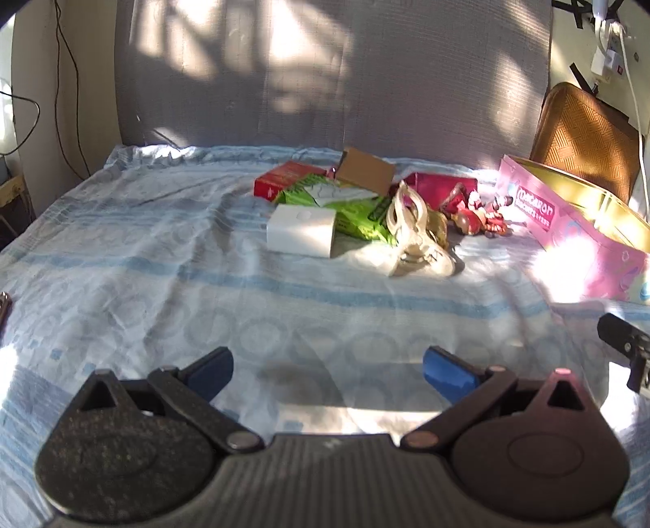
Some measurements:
Q: To fix the centring error on the magenta pouch, should the camera be rotated left or right?
A: Right
Q: Turn this photo 90° to the right: does the magenta pouch end up below or above the white charger block at (302, 236)?
A: Below
Q: After rotating the photo 90 degrees clockwise, is the red figurine higher or lower than the white charger block at (302, 236)?
A: Lower
Q: Sweeping sideways from the photo's centre, which direction gets you to the edge without ever passing the open pink macaron tin at (569, 228), left or right?
A: Left
